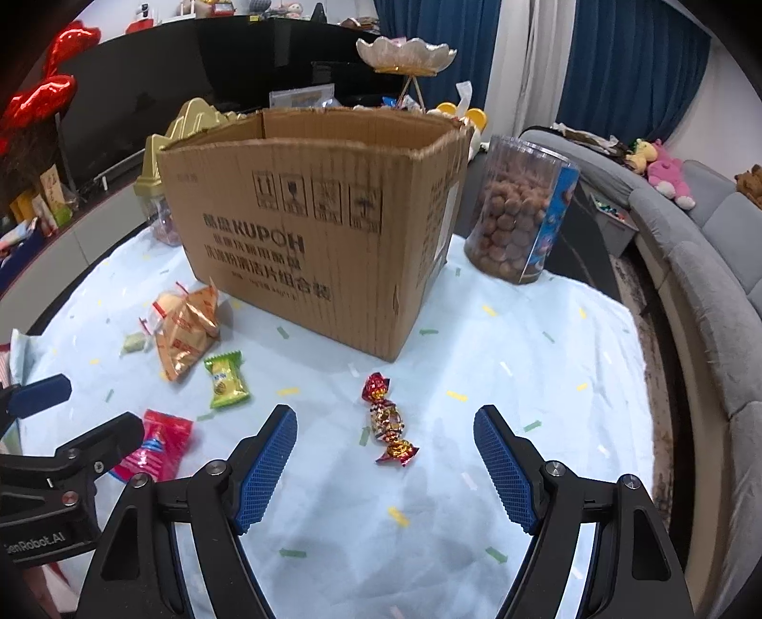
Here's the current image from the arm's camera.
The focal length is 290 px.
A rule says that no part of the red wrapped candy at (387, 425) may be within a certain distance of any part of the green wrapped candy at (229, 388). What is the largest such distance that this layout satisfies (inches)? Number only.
3.2

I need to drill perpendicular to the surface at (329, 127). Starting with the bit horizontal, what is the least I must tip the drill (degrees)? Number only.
3

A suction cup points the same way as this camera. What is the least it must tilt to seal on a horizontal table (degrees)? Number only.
45

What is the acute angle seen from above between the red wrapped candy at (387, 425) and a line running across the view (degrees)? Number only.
70

